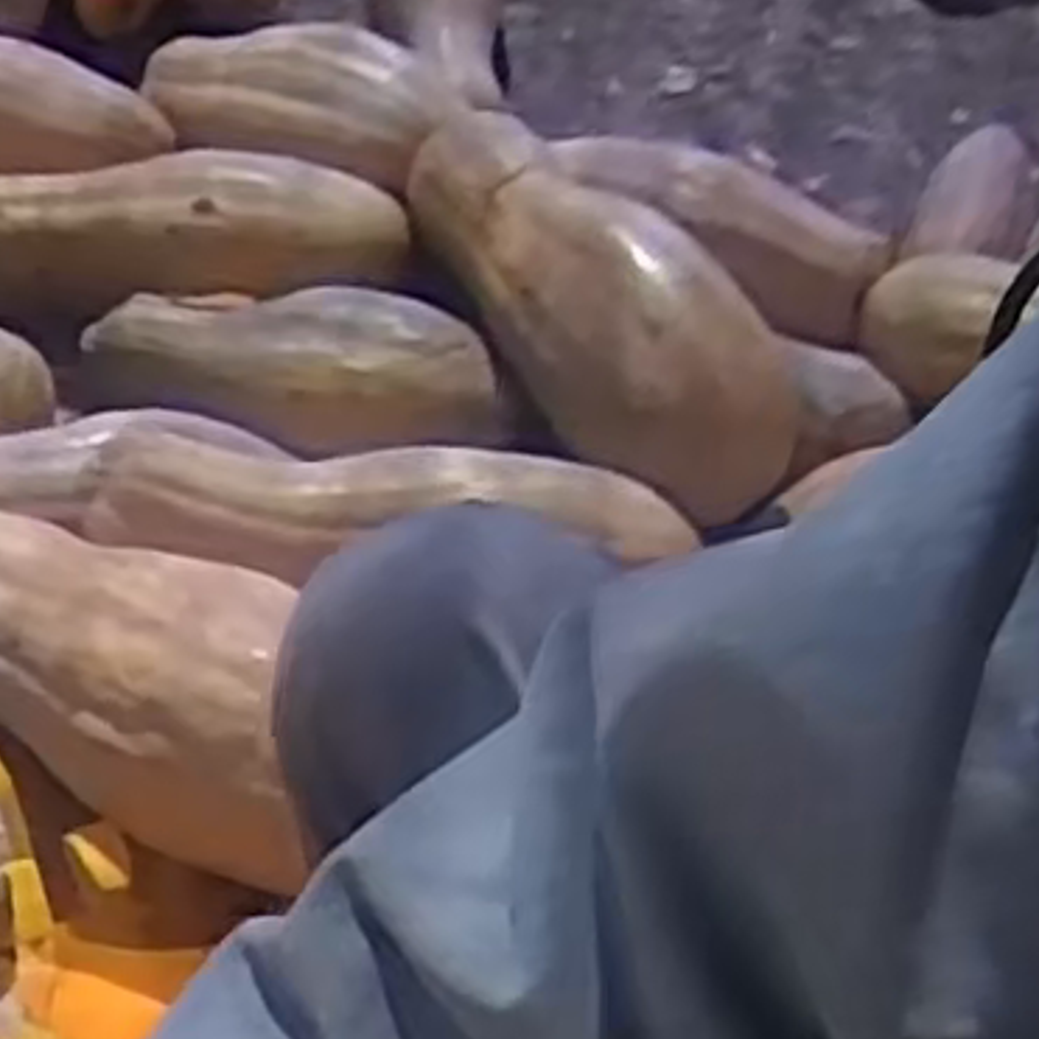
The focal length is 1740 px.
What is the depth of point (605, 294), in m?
0.980
